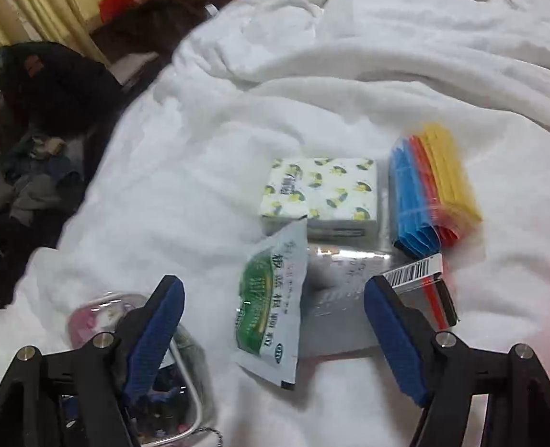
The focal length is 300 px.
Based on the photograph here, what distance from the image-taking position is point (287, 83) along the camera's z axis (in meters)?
0.285

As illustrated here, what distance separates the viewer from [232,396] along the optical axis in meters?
0.161

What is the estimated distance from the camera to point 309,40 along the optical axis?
438 millimetres

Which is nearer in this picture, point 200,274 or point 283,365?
point 283,365

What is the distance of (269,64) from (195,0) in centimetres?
153.2

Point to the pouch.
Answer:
[181, 406]

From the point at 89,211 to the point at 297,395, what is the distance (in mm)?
238

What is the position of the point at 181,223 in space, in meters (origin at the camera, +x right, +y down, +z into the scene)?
(-0.066, 0.000, 0.202)

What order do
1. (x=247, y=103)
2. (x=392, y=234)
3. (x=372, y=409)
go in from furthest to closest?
(x=247, y=103)
(x=392, y=234)
(x=372, y=409)

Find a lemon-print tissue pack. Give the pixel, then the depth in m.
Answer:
(323,197), 0.172 m

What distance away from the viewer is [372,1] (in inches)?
14.30

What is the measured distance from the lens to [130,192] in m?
0.233

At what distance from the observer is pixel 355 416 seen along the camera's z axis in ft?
0.405

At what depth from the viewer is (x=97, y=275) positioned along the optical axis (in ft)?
0.625

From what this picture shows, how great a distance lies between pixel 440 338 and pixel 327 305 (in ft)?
0.270

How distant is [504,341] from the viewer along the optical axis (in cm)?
10.7

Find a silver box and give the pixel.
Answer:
[344, 301]

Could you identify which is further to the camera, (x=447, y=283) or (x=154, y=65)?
(x=154, y=65)

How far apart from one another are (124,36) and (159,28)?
12.20 inches

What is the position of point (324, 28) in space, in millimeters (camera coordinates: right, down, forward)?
(84, -322, 407)
